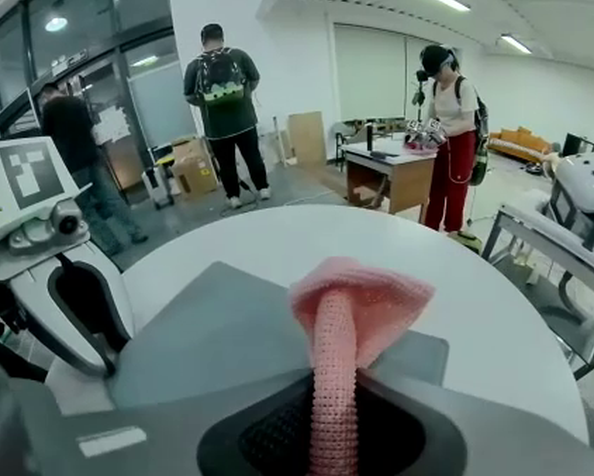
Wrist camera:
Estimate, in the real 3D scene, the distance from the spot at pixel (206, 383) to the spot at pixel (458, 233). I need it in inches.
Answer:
60.0 in
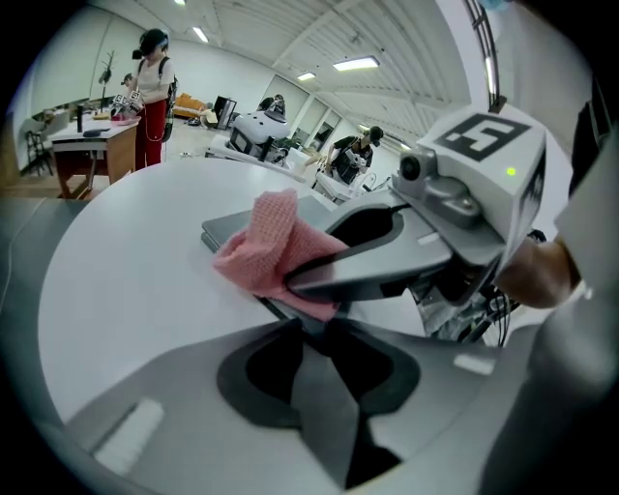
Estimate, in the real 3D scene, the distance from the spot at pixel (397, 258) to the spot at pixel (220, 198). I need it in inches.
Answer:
8.0 in
